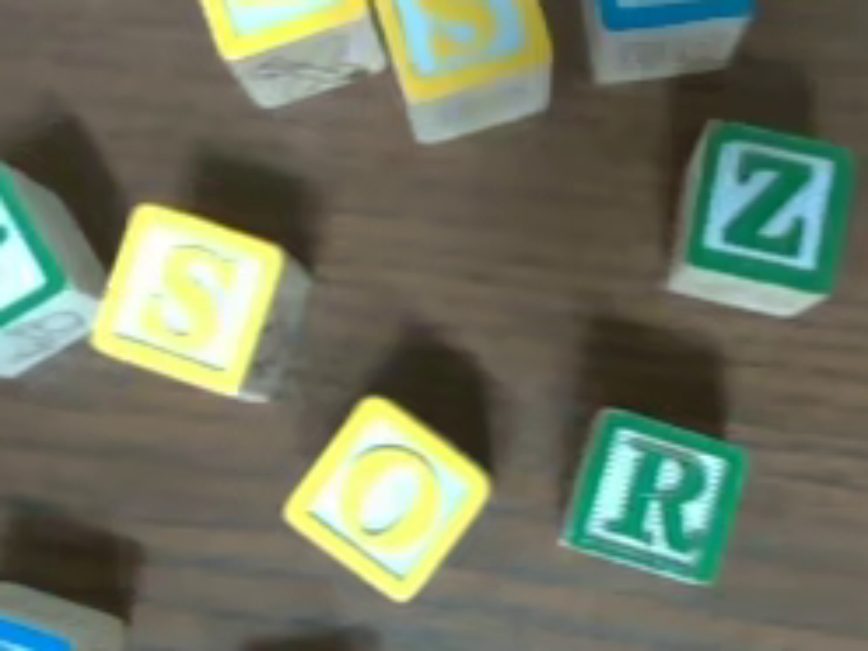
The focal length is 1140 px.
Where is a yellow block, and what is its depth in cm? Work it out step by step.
Location: (390, 498)
Edges: (324, 451), (454, 546)
Size in the image = sqrt((454 - 324)^2 + (546 - 451)^2) = 161 px
Real size ≈ 3.1 cm
Depth = focal length * real size / size in the image = 1140 * 3.1 / 161 = 22.0 cm
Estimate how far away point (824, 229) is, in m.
0.22
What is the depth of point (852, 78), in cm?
25.2
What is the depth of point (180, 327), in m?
0.22
